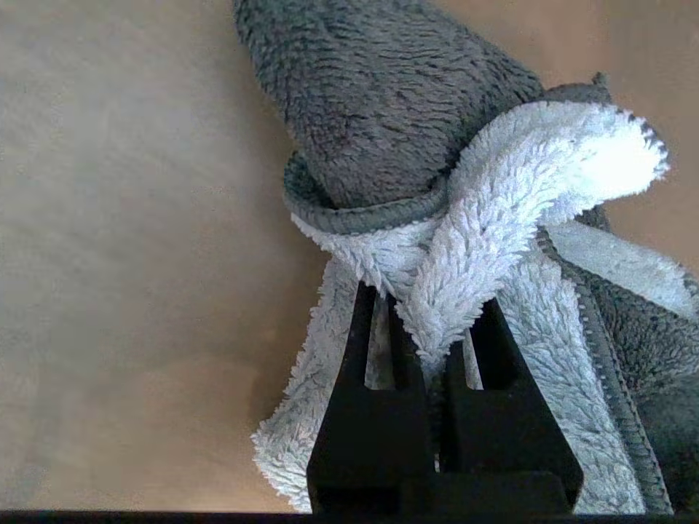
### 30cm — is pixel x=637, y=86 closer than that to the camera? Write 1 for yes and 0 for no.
1

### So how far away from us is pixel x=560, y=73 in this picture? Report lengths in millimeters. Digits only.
175

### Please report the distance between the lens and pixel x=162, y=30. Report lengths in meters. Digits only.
0.131

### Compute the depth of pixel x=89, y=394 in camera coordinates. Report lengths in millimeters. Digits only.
130

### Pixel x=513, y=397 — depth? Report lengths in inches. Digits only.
3.2

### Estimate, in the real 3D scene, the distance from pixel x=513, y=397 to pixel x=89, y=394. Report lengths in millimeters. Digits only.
110

